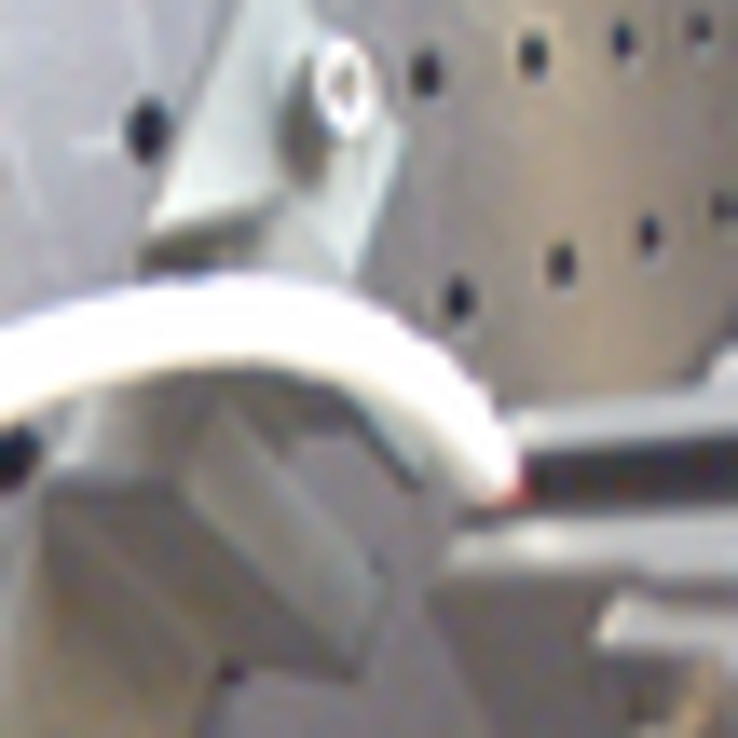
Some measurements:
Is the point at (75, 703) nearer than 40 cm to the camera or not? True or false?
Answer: True
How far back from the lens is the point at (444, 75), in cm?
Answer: The depth is 20.5 cm.
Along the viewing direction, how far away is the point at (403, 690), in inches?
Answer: It's 7.6 in away.
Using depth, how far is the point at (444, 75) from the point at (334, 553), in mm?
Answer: roughly 74 mm
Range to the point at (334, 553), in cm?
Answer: 14.8 cm.
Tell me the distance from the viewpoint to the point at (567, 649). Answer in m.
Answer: That's 0.123 m.
